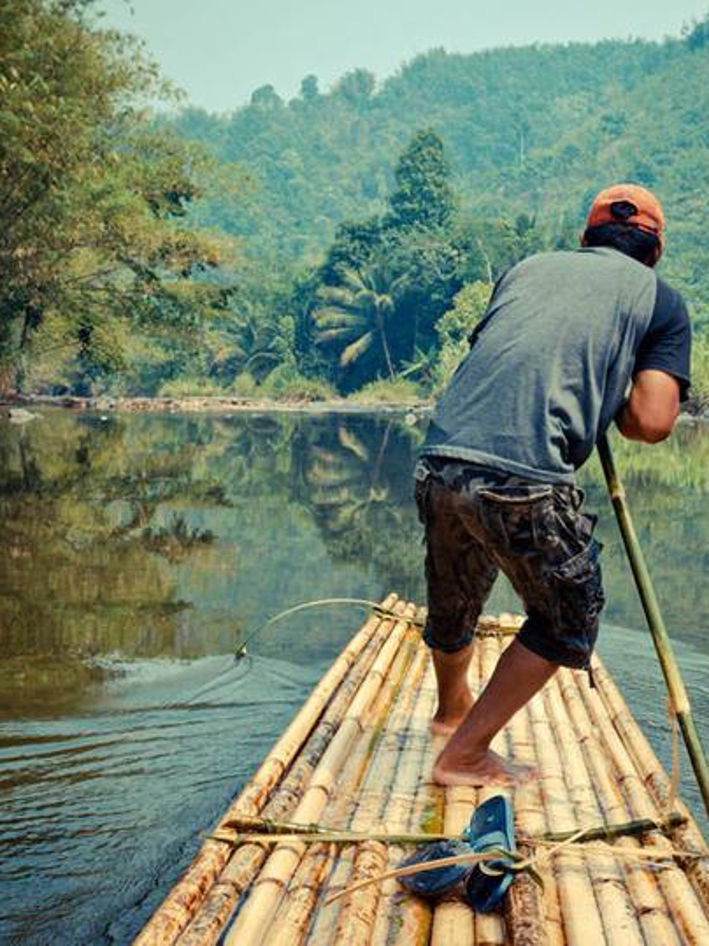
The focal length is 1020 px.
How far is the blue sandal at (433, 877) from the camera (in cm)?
196.0
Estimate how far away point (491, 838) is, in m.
2.023
